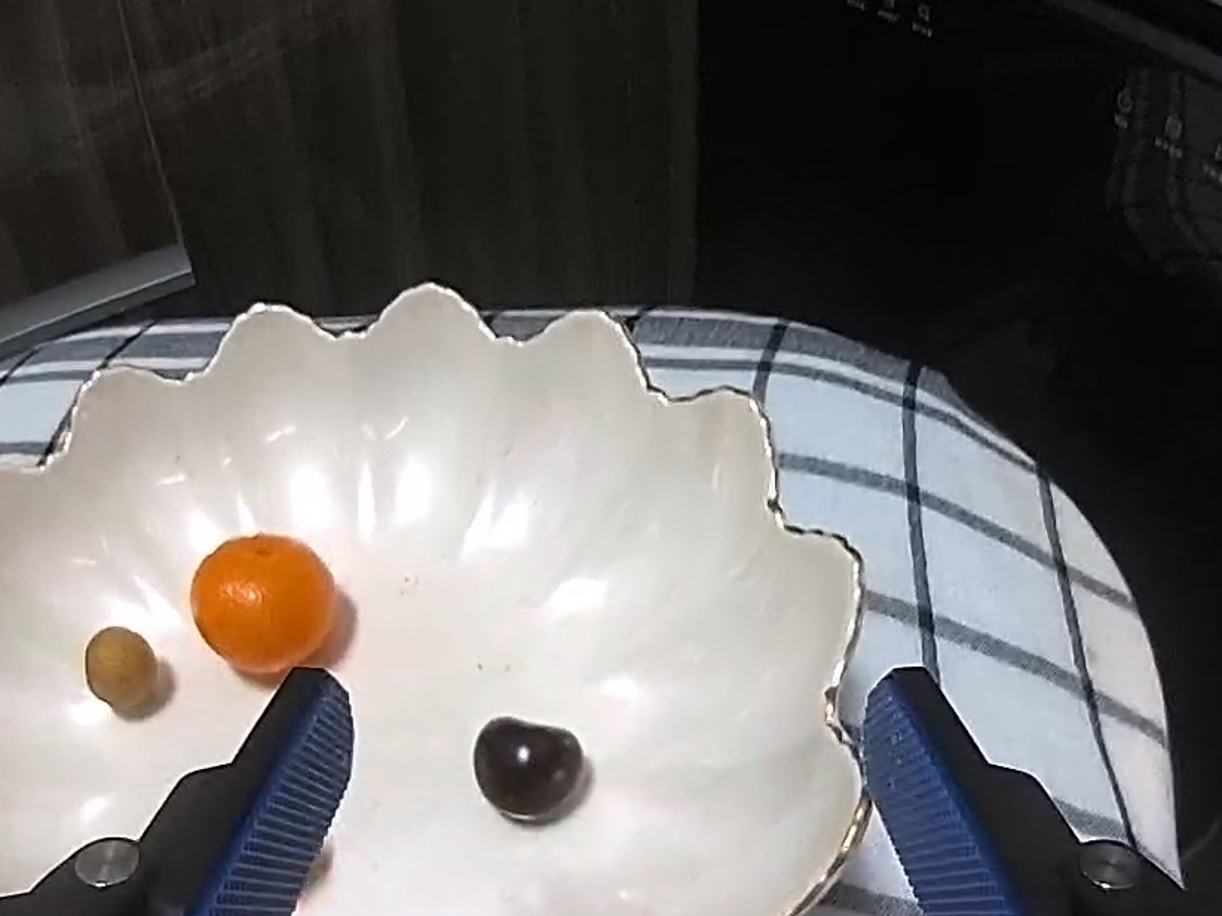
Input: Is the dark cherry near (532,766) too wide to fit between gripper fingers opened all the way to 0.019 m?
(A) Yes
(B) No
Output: A
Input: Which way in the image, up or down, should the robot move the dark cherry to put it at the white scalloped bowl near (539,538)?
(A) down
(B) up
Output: B
